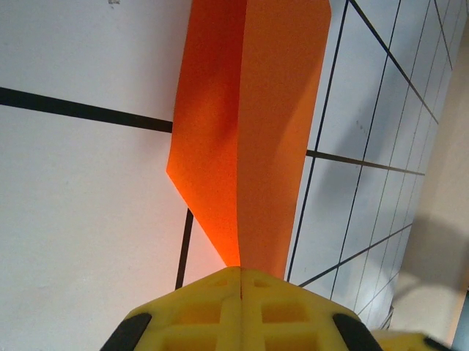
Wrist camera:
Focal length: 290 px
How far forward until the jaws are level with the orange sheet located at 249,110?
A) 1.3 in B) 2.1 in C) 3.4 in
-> B
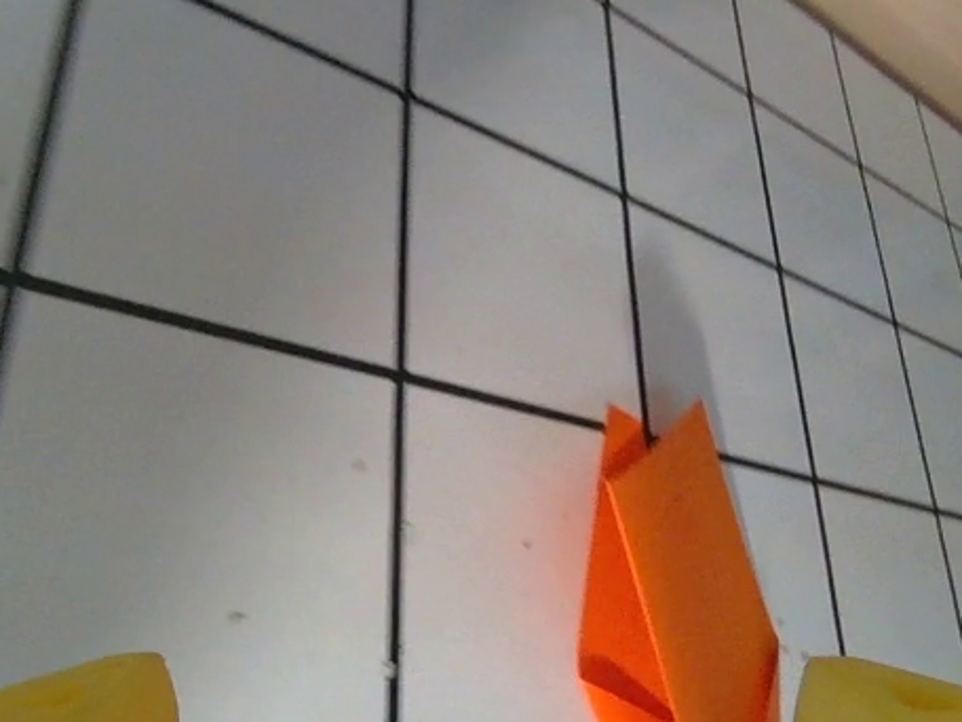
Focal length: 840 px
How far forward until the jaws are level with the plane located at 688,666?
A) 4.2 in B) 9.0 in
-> A
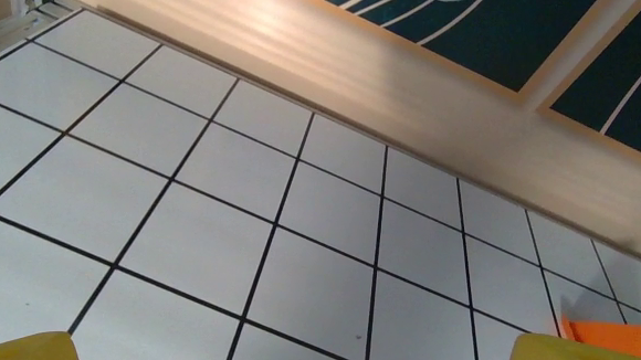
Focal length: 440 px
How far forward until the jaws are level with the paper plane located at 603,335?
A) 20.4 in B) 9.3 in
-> B
